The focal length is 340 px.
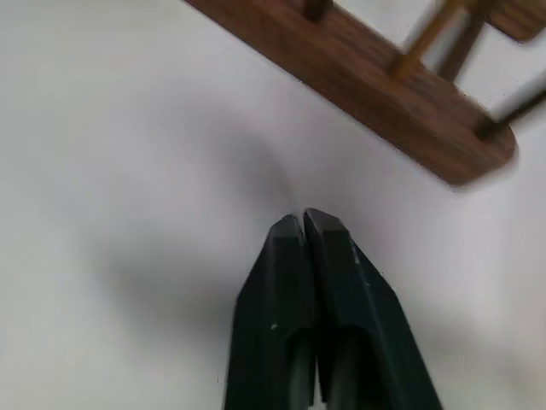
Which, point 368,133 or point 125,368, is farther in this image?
point 368,133

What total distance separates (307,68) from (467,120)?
5.8 cm

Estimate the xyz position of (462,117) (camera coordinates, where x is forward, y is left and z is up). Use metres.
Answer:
(0.113, -0.066, 0.029)

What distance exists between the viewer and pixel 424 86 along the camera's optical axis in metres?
0.11

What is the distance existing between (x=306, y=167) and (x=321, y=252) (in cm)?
5.5

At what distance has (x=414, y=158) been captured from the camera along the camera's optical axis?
0.416 ft

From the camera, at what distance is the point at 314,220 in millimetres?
84

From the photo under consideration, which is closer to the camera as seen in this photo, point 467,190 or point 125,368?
point 125,368

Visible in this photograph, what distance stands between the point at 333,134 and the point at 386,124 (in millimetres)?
19

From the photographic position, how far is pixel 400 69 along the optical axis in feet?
0.36

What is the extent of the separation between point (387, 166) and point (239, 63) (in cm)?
6.9

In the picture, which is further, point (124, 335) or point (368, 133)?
point (368, 133)

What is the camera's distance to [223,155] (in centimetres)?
11.7

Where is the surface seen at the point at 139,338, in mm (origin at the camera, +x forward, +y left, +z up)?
(95, 36, -38)

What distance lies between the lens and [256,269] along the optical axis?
70mm

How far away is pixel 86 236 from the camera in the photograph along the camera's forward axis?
10.3 centimetres

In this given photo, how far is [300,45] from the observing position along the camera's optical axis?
116 millimetres

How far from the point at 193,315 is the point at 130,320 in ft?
0.06

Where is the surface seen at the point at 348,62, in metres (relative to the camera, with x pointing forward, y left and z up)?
(0.112, -0.027, 0.047)

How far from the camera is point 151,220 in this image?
0.11 metres

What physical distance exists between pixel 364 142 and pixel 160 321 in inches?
3.75
